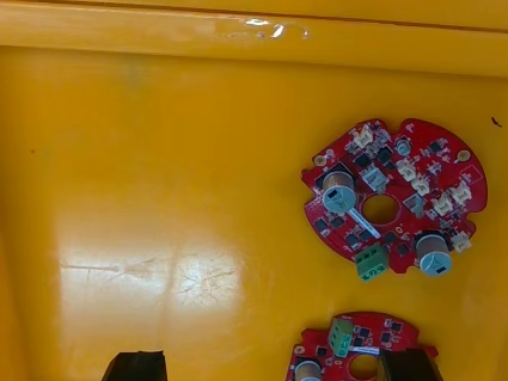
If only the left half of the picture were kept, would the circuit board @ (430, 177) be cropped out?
yes
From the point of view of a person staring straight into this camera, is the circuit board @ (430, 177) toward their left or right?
left
